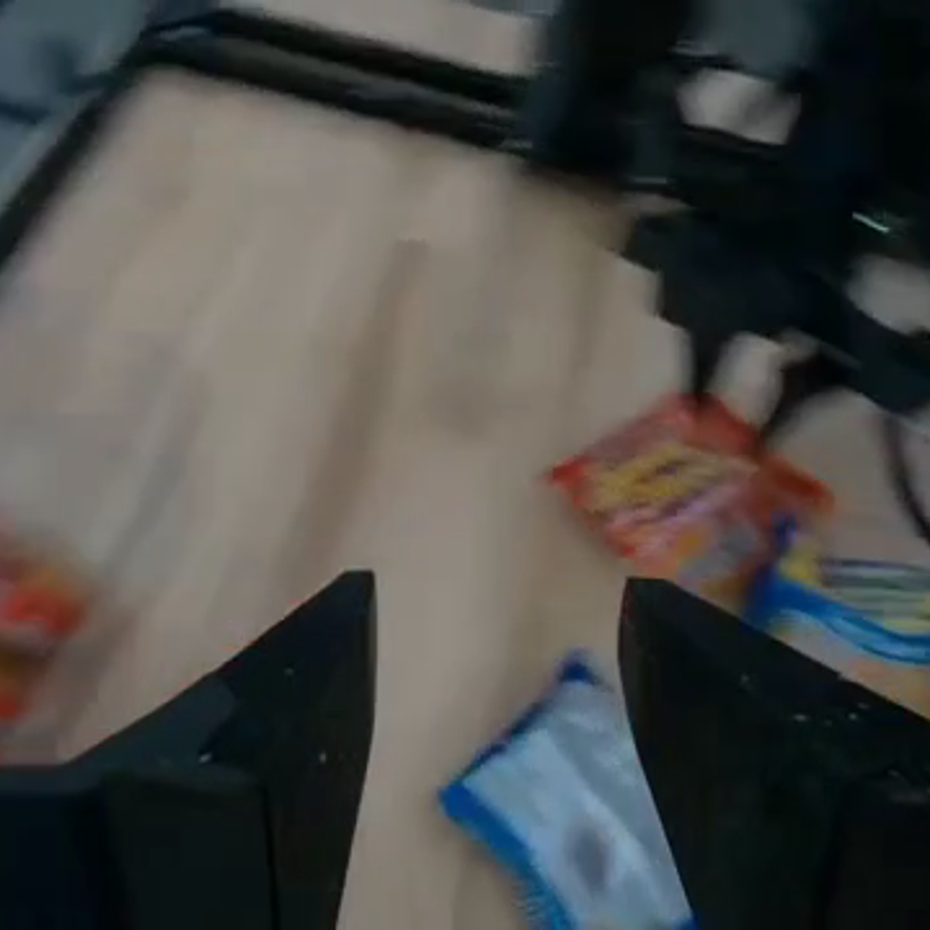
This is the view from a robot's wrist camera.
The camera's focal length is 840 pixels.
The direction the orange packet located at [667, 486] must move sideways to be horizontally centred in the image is left.
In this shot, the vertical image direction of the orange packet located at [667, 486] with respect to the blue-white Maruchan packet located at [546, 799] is up.
